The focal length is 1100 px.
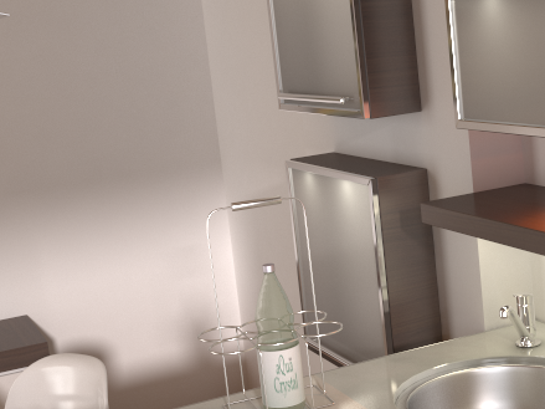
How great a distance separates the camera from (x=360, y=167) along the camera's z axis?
3025 mm

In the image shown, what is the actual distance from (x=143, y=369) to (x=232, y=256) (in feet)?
2.11

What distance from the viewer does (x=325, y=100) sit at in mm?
2924

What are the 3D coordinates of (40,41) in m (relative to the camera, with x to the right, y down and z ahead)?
(-0.96, -0.68, 4.65)

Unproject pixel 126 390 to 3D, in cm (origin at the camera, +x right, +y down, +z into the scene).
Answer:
(-65, 83, 496)

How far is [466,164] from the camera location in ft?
8.77

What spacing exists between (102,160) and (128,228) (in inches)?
12.5

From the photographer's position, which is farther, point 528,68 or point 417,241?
point 417,241

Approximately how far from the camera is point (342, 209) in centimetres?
303

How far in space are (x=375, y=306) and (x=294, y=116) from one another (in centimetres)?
131

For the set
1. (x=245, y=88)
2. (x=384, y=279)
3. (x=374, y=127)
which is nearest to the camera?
(x=384, y=279)

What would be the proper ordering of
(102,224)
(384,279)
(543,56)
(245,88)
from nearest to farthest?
(543,56), (384,279), (245,88), (102,224)

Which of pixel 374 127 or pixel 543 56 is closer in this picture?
pixel 543 56

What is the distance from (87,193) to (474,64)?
2.82m

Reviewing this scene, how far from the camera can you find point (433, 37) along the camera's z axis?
272 centimetres

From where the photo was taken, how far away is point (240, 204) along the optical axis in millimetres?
2298

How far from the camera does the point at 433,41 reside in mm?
2722

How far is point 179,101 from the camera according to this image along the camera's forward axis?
16.1ft

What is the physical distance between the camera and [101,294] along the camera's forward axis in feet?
16.0

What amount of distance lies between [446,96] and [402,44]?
0.19 meters

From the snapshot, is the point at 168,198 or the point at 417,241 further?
the point at 168,198

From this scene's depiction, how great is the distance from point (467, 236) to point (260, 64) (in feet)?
5.90

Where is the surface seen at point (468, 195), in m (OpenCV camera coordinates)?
(0.47, -0.02, 2.63)
